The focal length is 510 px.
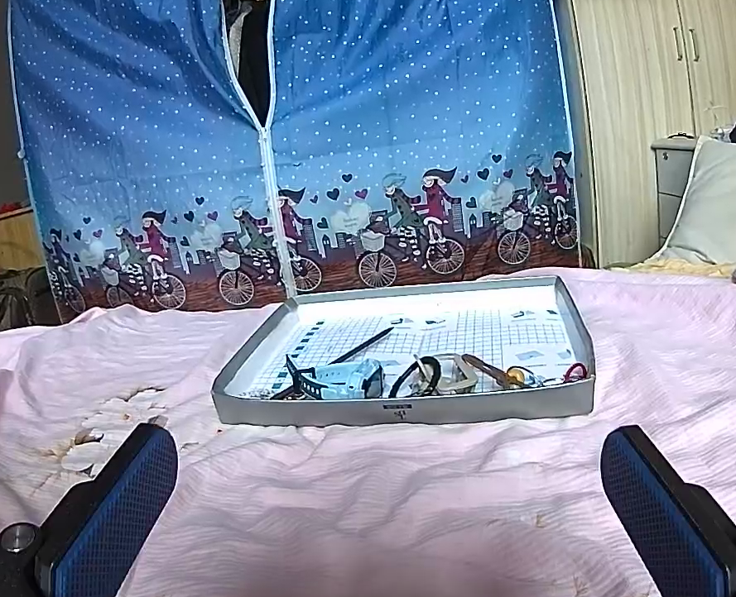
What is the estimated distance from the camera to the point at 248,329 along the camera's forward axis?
2.143 feet

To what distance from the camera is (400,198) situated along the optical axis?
1.21m

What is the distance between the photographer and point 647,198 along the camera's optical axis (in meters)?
1.27

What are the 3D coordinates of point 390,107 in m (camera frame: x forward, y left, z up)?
(1.148, -0.051, 0.453)

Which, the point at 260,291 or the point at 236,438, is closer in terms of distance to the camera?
the point at 236,438

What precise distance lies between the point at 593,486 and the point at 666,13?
4.662 ft

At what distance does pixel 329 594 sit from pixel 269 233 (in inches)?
42.63

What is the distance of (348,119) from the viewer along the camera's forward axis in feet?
3.81

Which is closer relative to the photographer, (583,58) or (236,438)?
(236,438)

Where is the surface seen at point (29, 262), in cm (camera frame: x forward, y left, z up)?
(145.3, 115.4, 11.3)

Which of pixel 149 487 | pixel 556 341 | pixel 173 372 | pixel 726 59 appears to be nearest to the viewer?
pixel 149 487

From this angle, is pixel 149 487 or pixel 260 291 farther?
pixel 260 291

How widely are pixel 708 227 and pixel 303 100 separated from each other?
94.6 centimetres

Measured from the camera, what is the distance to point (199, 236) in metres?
1.25

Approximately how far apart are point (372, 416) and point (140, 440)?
34.0 cm

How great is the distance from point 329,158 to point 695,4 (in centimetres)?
118.3

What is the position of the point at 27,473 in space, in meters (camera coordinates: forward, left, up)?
(0.355, 0.300, -0.155)

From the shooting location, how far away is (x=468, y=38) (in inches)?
43.18

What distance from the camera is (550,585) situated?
0.22 m

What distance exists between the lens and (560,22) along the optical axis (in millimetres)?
1145

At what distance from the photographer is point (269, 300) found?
1303 mm

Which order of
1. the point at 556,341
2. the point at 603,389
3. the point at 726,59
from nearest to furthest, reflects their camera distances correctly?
the point at 603,389
the point at 556,341
the point at 726,59

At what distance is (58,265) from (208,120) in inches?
25.06
